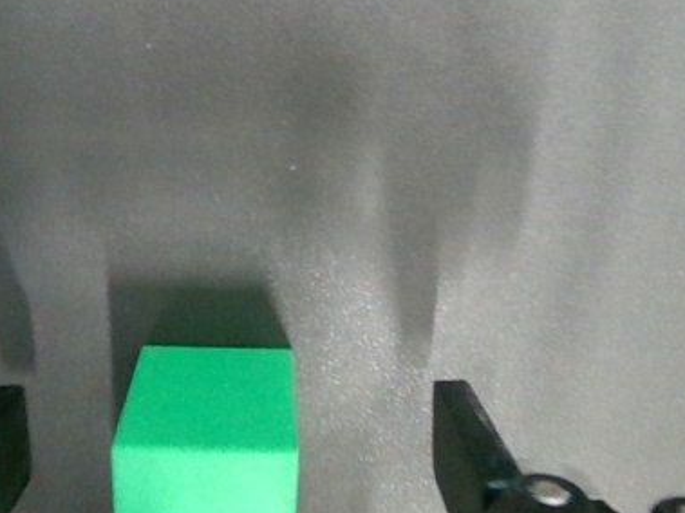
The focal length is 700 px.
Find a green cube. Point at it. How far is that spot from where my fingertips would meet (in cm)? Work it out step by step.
Where the fingertips would meet: at (232, 429), depth: about 16.4 cm
Green cube: at (208, 465), depth: about 12.4 cm
Ahead = object depth - fingertip depth = 12.4 - 16.4 = -4.0 cm
Right of the fingertips: about -0.2 cm
Down from the fingertips: about -0.9 cm
Total distance = sqrt(ahead^2 + right^2 + down^2) = sqrt((-4.0)^2 + (-0.2)^2 + (-0.9)^2) = 4.1 cm
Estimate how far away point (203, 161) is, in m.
0.145
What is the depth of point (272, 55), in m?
0.138
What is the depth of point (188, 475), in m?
0.124
